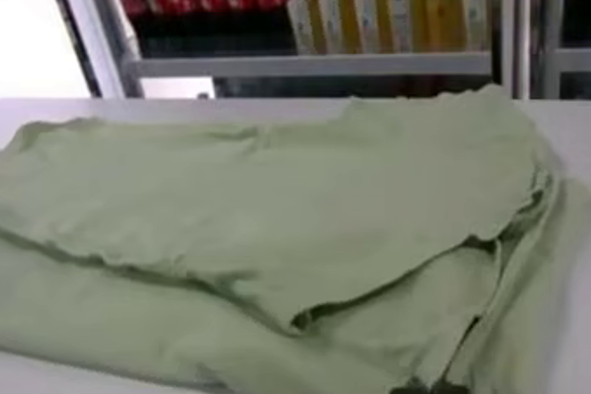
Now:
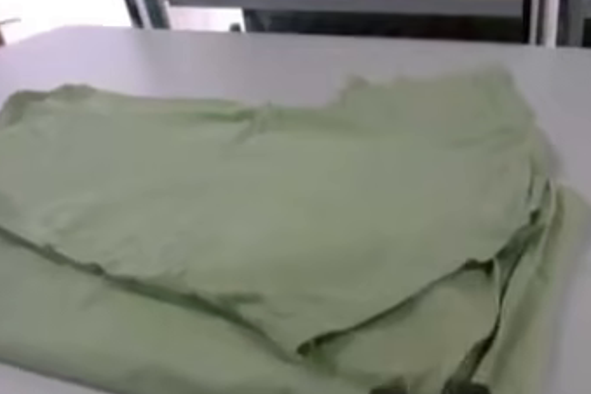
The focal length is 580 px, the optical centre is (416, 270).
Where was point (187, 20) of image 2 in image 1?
[153, 88]
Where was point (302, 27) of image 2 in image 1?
[271, 93]
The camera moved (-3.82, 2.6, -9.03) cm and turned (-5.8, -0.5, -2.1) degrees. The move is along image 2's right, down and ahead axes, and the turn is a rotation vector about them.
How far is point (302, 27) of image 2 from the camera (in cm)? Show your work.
Same point in image 1: (271, 93)
Lens distortion: small
Corrected for the turn = (271, 93) rotated by (5.8, 0.5, 2.1) degrees = (279, 22)
Disparity in x = 279 - 302 = -23 px
Pixels from centre = 279 - 416 = -137 px
Depth = (focal length * move right - pixels from centre * move ahead) / disparity = (580 * (-3.82) - (-137) * (-9.03)) / (-23) = (-2215.6 - 1237.11) / (-23) = -3452.71 / (-23) = 150.1 cm
